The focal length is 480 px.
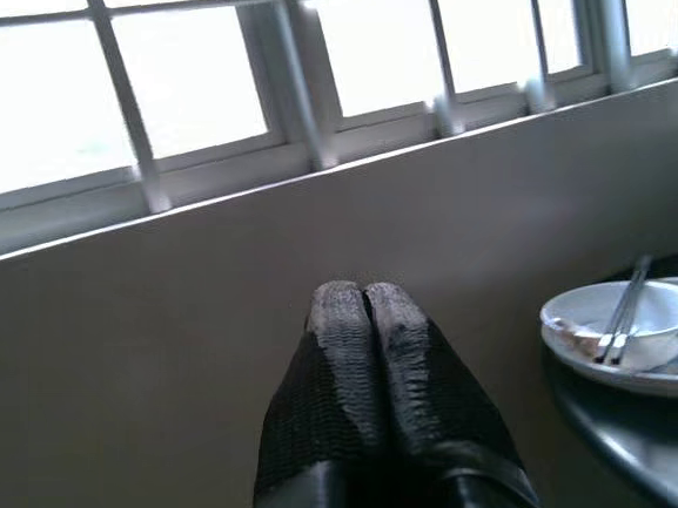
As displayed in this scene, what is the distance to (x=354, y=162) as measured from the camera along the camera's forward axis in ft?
1.718

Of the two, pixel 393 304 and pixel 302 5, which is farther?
pixel 302 5

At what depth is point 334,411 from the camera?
0.061 metres

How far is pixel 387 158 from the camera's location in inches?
20.29

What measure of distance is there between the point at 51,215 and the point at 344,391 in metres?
0.470

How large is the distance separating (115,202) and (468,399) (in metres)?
0.473

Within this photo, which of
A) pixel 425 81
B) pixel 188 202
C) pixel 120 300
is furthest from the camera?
pixel 425 81

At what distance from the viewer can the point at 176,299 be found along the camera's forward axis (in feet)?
1.398

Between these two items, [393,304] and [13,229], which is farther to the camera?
[13,229]

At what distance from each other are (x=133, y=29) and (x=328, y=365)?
509 mm

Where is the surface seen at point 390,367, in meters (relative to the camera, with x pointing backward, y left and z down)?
(-0.069, -0.007, 0.017)

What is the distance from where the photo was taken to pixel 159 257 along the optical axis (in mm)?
416

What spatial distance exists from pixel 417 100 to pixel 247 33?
240 mm

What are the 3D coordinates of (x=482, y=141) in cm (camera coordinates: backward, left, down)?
(-58.0, -17.5, -13.8)

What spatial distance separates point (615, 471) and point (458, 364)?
0.364m

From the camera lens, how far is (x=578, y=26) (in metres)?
0.772

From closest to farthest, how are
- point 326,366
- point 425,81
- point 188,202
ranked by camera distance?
point 326,366 → point 188,202 → point 425,81

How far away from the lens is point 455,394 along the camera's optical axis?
0.208 ft

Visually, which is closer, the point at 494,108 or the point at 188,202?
the point at 188,202

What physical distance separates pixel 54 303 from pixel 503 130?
1.737 ft

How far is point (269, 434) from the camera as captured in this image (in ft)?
0.210

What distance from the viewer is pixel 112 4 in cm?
44.8

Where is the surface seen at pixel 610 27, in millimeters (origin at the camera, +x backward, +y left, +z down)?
(-780, -449, -376)
